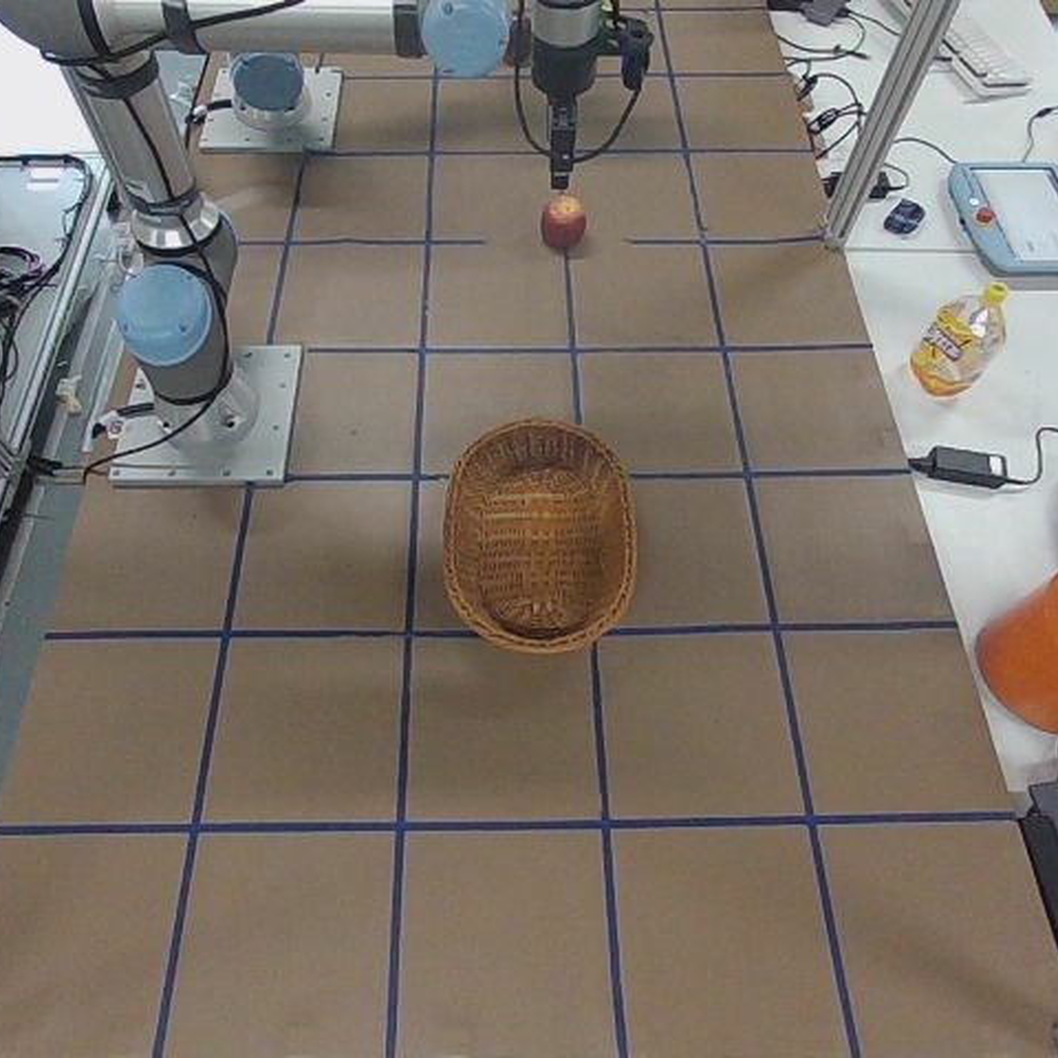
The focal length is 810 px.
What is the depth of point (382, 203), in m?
1.474
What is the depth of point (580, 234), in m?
1.387
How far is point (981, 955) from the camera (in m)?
0.876
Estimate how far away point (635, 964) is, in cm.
87.3
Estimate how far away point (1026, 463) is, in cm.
127.5
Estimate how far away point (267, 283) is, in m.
1.369
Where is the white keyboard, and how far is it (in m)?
(988, 78), 1.717 m
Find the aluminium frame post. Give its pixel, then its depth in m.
(907, 80), 1.138 m
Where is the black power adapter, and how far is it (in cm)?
(977, 468), 125.4 cm
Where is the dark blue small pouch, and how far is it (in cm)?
(902, 221), 152.0 cm
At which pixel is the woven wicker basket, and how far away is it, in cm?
(541, 543), 110.6 cm
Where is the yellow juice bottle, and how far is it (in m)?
(966, 333), 1.249 m
